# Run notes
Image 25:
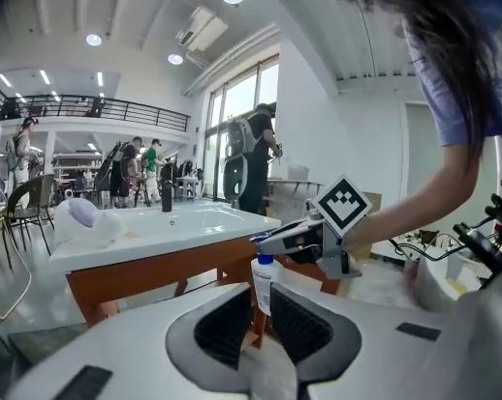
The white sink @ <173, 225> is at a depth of 0.52 m.
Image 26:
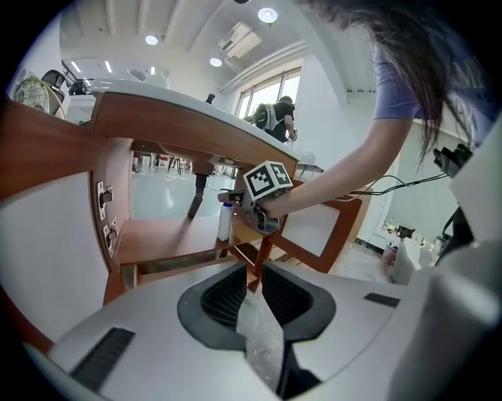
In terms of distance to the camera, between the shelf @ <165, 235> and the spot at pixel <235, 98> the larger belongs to the spot at pixel <235, 98>.
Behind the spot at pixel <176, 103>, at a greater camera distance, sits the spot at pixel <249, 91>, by 4.14 m.
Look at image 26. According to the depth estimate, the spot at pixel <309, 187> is 0.23 m from the camera.
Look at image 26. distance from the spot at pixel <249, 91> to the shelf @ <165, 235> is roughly 6.55 m
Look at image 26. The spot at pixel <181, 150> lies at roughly 0.28 m from the camera.
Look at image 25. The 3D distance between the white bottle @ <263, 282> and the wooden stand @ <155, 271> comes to 0.21 m.
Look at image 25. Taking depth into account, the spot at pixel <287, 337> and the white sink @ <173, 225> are 0.55 m apart.
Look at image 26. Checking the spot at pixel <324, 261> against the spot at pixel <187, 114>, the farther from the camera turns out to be the spot at pixel <324, 261>.
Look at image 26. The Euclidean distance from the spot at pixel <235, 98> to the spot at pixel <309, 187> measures 6.53 m.
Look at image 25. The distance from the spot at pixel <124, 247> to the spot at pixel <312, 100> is 3.24 m.
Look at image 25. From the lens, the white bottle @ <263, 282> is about 0.25 m away.
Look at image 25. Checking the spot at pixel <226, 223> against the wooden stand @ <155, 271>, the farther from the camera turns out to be the spot at pixel <226, 223>.
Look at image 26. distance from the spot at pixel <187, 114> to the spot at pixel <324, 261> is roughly 0.54 m
